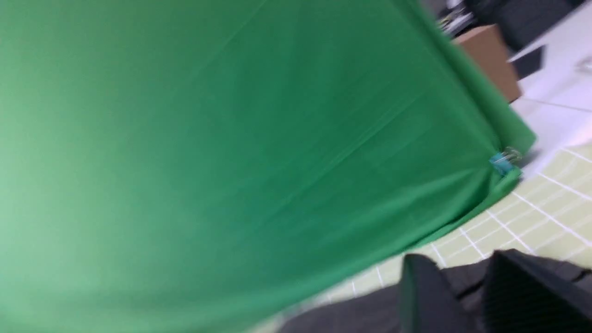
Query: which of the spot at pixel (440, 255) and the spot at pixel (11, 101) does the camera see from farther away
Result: the spot at pixel (11, 101)
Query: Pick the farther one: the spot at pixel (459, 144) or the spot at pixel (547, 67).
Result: the spot at pixel (547, 67)
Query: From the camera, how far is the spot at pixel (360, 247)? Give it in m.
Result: 0.711 metres
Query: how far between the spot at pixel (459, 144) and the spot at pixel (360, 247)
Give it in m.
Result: 0.232 metres
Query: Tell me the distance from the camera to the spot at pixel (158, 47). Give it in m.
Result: 0.674 metres
